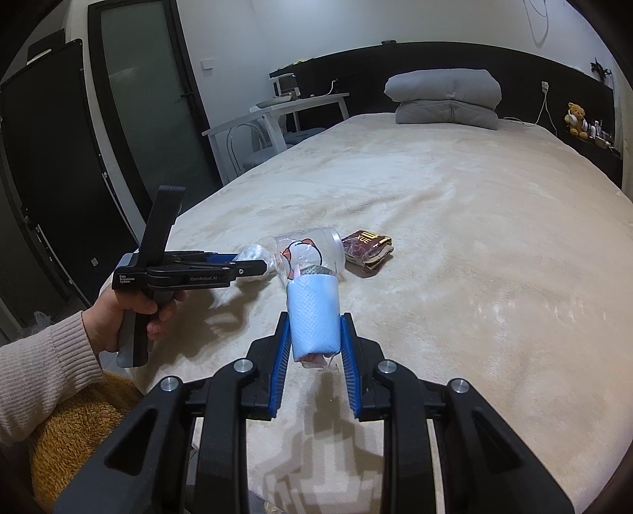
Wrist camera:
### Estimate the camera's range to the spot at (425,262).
approx. 27.0 centimetres

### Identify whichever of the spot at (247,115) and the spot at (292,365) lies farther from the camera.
the spot at (247,115)

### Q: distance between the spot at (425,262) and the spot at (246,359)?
approx. 24.9 centimetres

